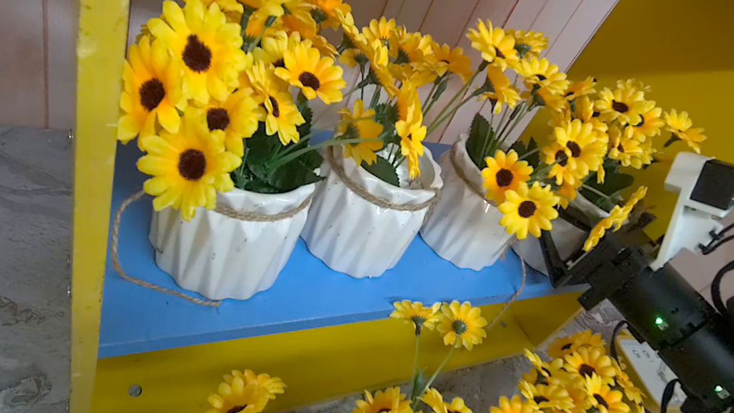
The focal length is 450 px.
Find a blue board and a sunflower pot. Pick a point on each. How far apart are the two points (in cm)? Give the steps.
Blue board: pixel (146, 320), depth ≈ 24.9 cm
Sunflower pot: pixel (222, 253), depth ≈ 24.7 cm
Difference in the image plane ≈ 5.5 cm
Depth difference = 24.9 - 24.7 = 0.2 cm
Distance = √(difference in the image plane² + depth difference²) = √(5.5² + 0.2²) = 5.5 cm
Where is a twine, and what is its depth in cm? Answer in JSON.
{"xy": [374, 200], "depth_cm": 29.1}
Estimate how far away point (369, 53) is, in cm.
26.0
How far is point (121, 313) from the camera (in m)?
0.245
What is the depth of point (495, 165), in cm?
31.2
